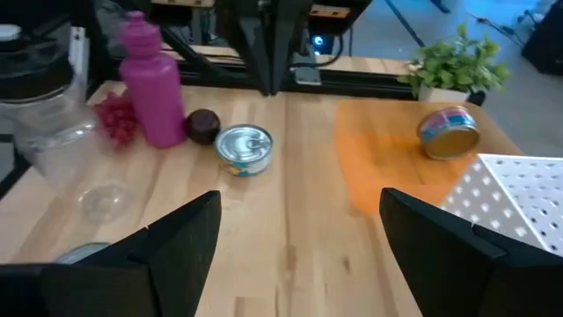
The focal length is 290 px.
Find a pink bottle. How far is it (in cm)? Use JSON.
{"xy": [149, 73], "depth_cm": 37.1}
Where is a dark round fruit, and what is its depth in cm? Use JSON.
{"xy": [202, 124], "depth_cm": 44.1}
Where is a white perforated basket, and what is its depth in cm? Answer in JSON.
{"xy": [505, 196], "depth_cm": 27.3}
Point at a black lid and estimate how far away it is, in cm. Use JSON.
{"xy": [36, 70], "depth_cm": 22.4}
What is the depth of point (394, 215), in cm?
9.6
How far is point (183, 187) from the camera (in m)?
0.405
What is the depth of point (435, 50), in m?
0.494
